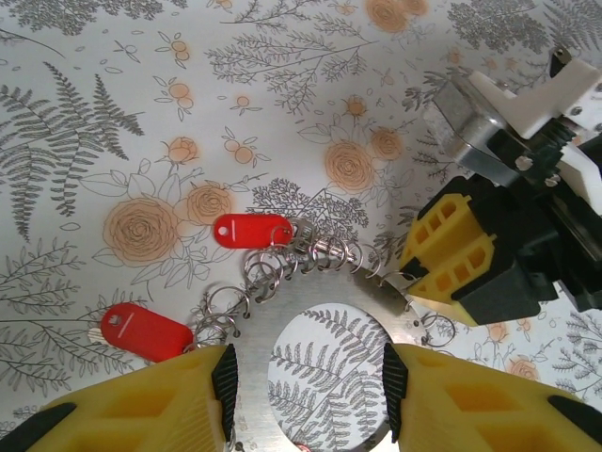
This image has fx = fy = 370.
What distance separates the key near (303,235) from the camera? (Unit: cm) 24.0 cm
What distance separates the spot at (32,87) from the camera? (Unit: cm) 21.4 cm
What distance separates the spot at (410,321) from the camera? (Unit: cm) 24.3 cm
What distance separates the spot at (398,335) from the camera? (Unit: cm) 23.7 cm
What distance separates the spot at (302,311) from the camera? (Unit: cm) 22.2 cm
What distance separates the spot at (106,92) from the camera? (Unit: cm) 22.7 cm
From the camera's point of view, which is nearer: the spot at (359,158) or the spot at (81,127)? the spot at (81,127)
